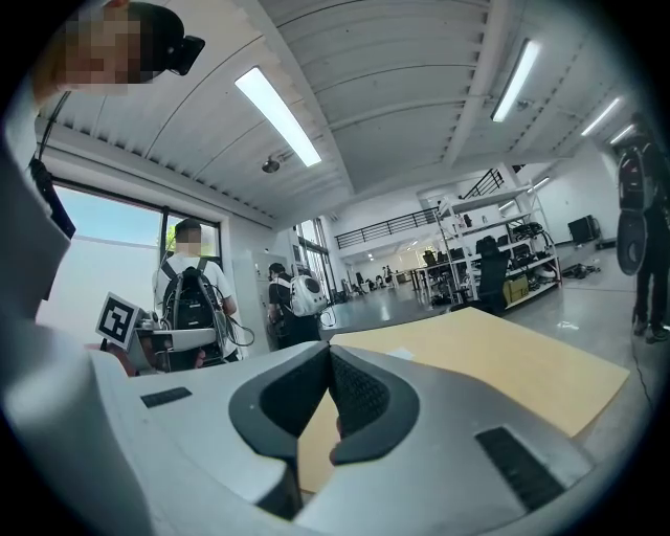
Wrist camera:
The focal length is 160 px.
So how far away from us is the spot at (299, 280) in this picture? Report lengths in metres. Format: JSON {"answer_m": 1.569}
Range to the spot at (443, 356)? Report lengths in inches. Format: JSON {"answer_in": 19.5}
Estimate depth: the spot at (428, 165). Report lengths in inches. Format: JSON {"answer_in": 92.8}
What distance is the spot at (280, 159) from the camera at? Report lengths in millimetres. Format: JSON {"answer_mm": 1757}
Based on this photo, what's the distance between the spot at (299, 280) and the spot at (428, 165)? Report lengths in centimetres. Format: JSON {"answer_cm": 298.5}
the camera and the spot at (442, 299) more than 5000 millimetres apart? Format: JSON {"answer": false}
